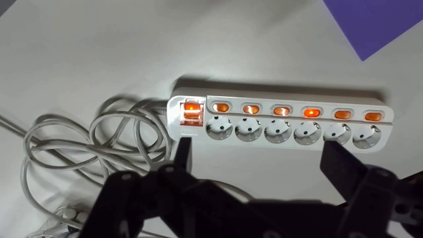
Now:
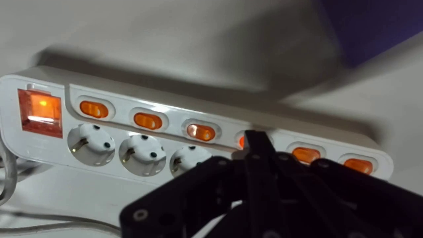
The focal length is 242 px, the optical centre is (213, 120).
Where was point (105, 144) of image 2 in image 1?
[220, 127]
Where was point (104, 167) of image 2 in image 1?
[225, 140]
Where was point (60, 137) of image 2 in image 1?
[202, 125]
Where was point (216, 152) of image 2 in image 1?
[290, 121]
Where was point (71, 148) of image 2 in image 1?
[207, 132]
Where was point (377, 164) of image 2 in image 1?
[384, 114]
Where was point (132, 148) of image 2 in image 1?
[237, 127]
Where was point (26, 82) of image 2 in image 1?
[184, 98]
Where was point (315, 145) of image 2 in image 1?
[347, 108]
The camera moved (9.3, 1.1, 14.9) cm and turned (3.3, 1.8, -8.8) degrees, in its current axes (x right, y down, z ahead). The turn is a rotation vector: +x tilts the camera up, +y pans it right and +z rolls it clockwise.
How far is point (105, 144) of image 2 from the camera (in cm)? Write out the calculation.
Same point in image 1: (220, 127)
Lens distortion: small
With the camera's turn undone = (220, 127) rotated by (-3.3, -1.8, 8.8) degrees = (210, 141)
Parallax in x = 210 - 105 = 105 px
Pixels from centre = 210 - 213 = -3 px
Depth = (focal length × move right - pixels from centre × move ahead) / parallax = (242 × 9.3 - (-3) × 14.9) / 105 = (2250.6 - (-44.7)) / 105 = 2295.3 / 105 = 21.9 cm
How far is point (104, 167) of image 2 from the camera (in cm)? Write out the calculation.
Same point in image 1: (225, 140)
Lens distortion: small
With the camera's turn undone = (225, 140) rotated by (-3.3, -1.8, 8.8) degrees = (213, 155)
Parallax in x = 213 - 104 = 109 px
Pixels from centre = 213 - 213 = 0 px
Depth = (focal length × move right - pixels from centre × move ahead) / parallax = (242 × 9.3 - 0 × 14.9) / 109 = (2250.6 - 0) / 109 = 2250.6 / 109 = 20.6 cm
